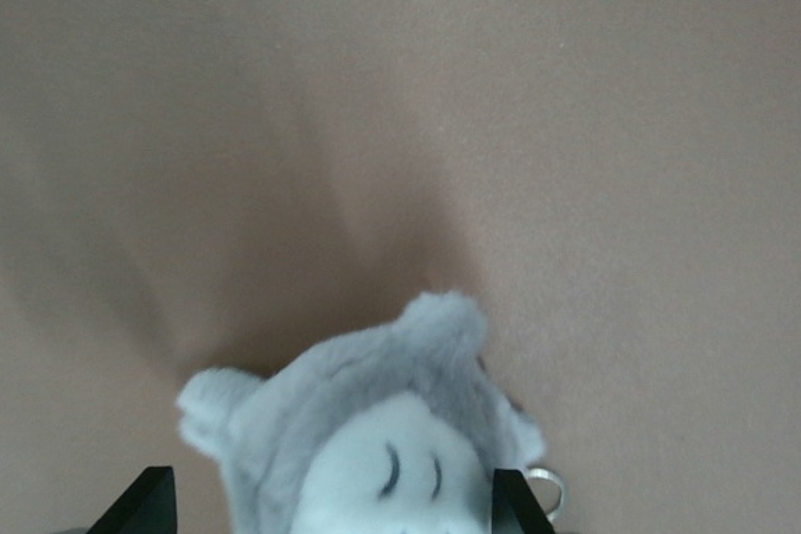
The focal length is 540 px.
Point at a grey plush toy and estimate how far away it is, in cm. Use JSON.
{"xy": [364, 478], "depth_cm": 13.5}
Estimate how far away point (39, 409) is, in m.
0.20
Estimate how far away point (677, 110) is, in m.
0.16
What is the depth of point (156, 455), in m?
0.20
